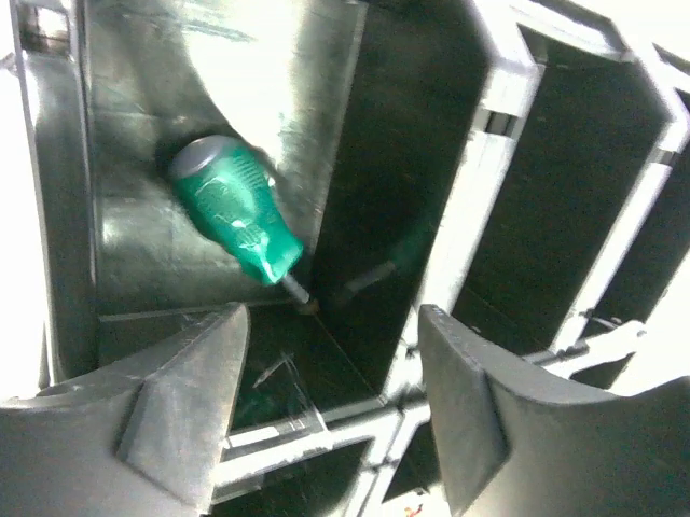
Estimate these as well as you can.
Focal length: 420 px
How far apart, point to point, are the black tray at x=487, y=120 and the green screwdriver at x=232, y=221?
Options: 51mm | 97mm
97mm
Quick one: depth of the black tray at x=487, y=120?
Options: 127mm | 491mm | 313mm | 200mm
127mm
Is the point at x=364, y=467 further back in the scene than the green screwdriver at x=232, y=221?
Options: Yes | No
Yes
What's the range from the camera to the point at x=160, y=451?
Options: 145mm | 83mm
83mm
